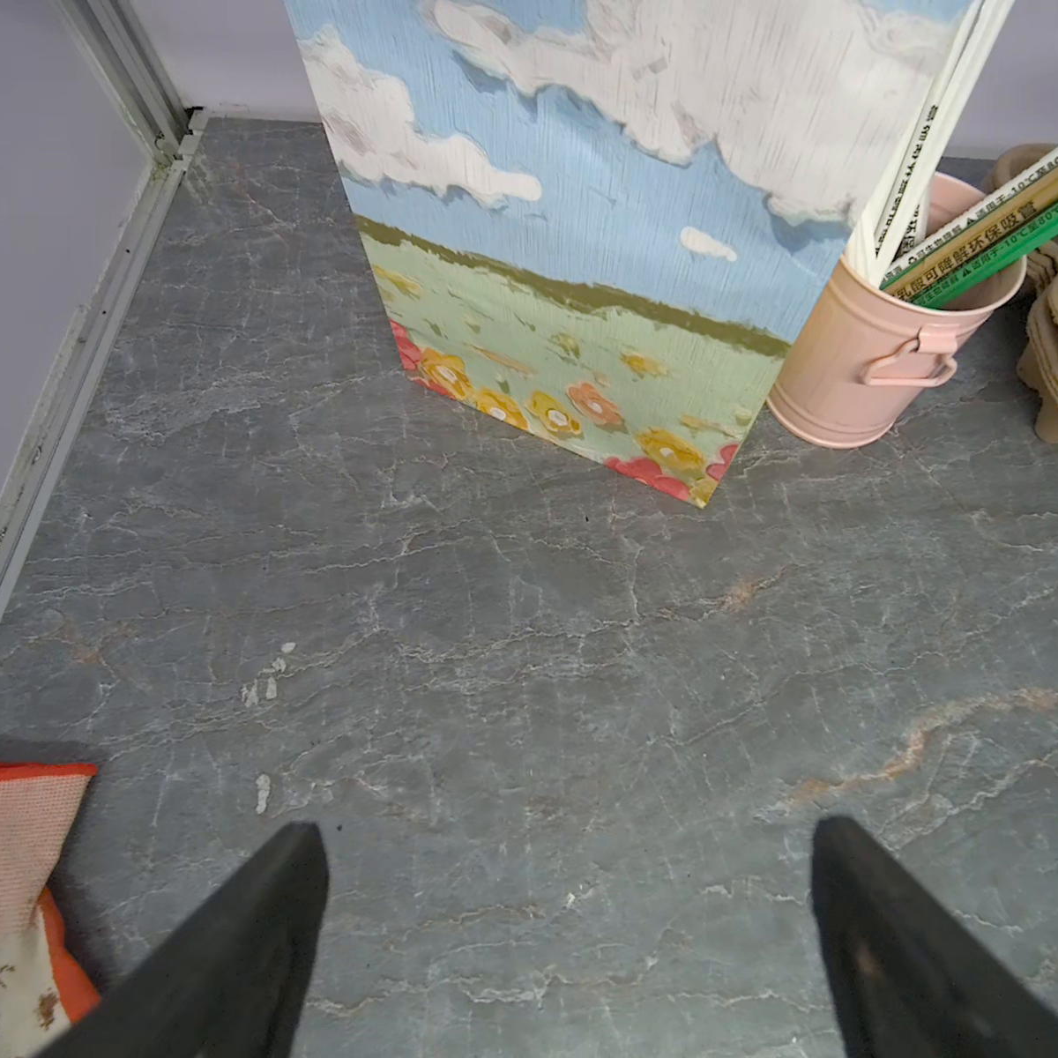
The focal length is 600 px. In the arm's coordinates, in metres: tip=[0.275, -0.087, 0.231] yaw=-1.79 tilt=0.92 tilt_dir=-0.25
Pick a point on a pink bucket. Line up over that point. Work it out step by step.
Pink bucket: at (873, 350)
Where the gripper would land: (537, 841)
Offset right in the image ≈ 0.171 m
Offset up in the image ≈ 0.210 m
Image right, in the arm's axes = (cos(yaw), sin(yaw)) = (cos(-1.79), sin(-1.79)) = (-0.217, -0.976)
Image up, in the arm's axes = (-sin(yaw), cos(yaw)) = (0.976, -0.217)
Move = offset right * image right + offset up * image up = 0.171 * (-0.217, -0.976) + 0.210 * (0.976, -0.217) = (0.168, -0.212) m
Goal = tip + move = (0.275, -0.087) + (0.168, -0.212) = (0.443, -0.299) m
Length of the move = sqrt(0.168^2 + (-0.212)^2) = 0.270 m
Lined up before moving (within 0.02 m)? 0.270 >= 0.02, so no
